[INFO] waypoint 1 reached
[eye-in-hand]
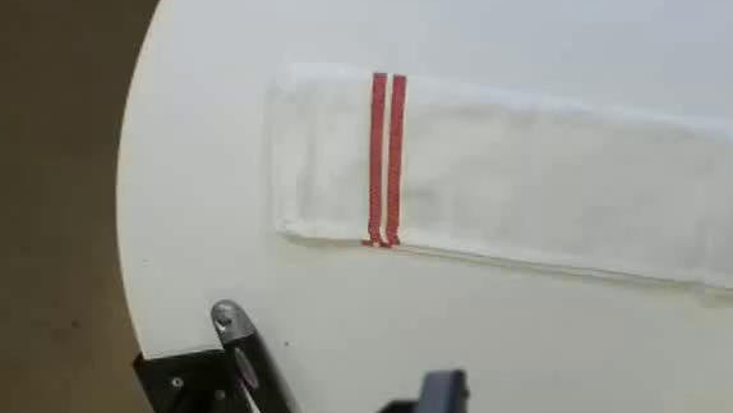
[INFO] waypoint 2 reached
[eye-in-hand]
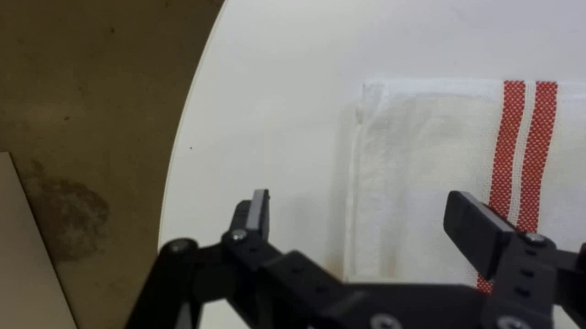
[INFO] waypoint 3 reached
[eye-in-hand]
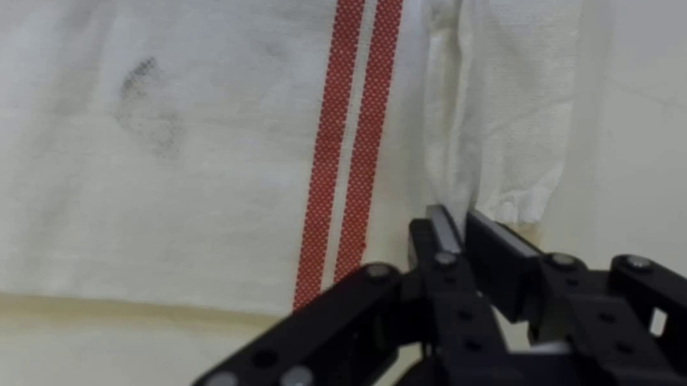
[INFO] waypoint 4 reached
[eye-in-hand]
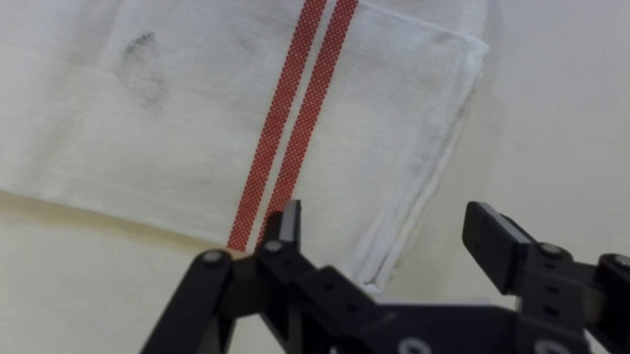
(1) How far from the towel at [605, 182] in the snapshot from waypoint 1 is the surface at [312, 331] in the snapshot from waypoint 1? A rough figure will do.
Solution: 28 centimetres
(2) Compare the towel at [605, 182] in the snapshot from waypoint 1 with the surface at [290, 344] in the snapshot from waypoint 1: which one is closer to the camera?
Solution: the towel at [605, 182] in the snapshot from waypoint 1
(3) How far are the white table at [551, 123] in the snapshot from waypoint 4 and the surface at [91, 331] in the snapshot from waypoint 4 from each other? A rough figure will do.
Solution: 28 centimetres
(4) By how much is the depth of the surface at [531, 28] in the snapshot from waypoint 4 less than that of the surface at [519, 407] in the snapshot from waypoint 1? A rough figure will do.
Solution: 60 centimetres
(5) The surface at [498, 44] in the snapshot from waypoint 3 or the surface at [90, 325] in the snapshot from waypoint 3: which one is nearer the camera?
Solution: the surface at [498, 44] in the snapshot from waypoint 3
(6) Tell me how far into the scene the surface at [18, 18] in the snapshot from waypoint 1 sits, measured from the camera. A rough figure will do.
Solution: 155 centimetres
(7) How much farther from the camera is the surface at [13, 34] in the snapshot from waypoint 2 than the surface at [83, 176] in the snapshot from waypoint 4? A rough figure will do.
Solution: 87 centimetres
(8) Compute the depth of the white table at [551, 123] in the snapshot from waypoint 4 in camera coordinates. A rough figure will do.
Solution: 20 centimetres
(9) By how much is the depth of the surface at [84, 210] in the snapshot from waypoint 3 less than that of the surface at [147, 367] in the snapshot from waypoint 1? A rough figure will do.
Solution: 67 centimetres
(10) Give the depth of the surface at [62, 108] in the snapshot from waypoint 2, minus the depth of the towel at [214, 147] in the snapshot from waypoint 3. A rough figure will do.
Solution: 89 centimetres
